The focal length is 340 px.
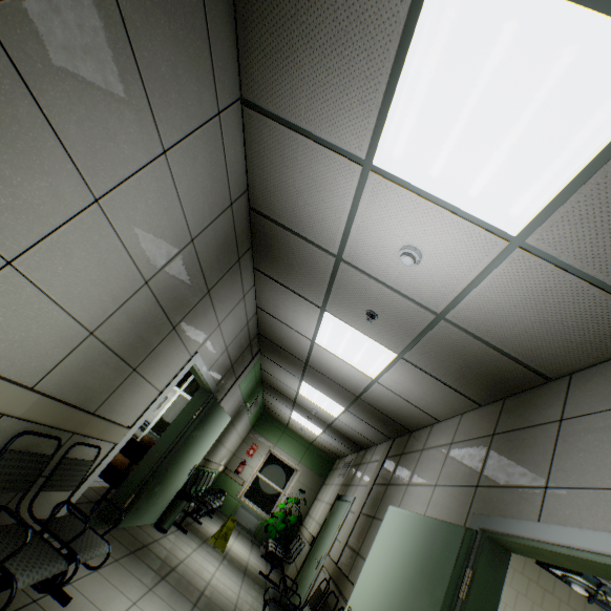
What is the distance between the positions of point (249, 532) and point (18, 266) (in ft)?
36.3

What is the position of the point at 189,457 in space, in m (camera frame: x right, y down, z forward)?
(-1.92, 2.53, 5.65)

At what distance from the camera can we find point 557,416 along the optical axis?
2.36 meters

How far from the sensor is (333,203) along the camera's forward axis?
8.26 feet

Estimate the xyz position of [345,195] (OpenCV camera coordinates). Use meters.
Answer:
(0.29, -0.78, 2.40)

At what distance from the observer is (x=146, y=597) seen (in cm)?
353

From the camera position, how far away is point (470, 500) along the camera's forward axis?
278cm

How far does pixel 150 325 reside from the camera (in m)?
2.84

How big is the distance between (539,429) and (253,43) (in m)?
3.22

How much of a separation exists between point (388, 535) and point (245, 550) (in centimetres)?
679

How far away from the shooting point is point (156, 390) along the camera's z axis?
3.60 metres

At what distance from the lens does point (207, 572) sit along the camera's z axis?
5.34 meters

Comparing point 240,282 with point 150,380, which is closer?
point 150,380

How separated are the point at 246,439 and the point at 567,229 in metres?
11.5

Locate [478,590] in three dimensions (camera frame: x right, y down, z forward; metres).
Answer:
(1.15, 1.90, 2.21)

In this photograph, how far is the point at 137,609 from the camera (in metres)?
3.24

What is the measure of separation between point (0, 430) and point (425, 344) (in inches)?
127

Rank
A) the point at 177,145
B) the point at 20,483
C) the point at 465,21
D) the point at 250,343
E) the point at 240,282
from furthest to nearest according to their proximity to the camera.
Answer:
the point at 250,343 > the point at 240,282 > the point at 20,483 > the point at 177,145 > the point at 465,21

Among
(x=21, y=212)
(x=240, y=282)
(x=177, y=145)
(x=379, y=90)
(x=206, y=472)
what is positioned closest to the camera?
(x=21, y=212)

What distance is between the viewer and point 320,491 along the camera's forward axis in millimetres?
10609

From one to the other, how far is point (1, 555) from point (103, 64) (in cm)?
256

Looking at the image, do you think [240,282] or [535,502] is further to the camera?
[240,282]

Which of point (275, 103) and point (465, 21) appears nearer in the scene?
point (465, 21)
